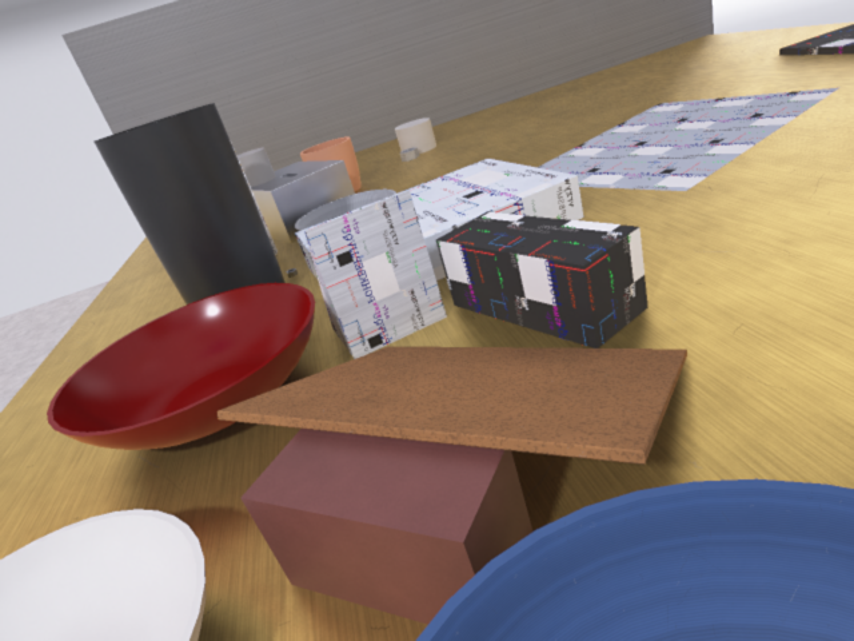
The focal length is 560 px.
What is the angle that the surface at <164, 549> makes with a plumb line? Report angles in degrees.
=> 35 degrees
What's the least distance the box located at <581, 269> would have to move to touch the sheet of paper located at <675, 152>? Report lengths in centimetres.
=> 18cm
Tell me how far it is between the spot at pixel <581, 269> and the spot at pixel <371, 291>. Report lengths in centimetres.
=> 13cm
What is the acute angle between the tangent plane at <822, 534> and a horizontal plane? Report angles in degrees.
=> 65 degrees
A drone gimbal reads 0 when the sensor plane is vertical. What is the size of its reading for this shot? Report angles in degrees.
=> 27 degrees
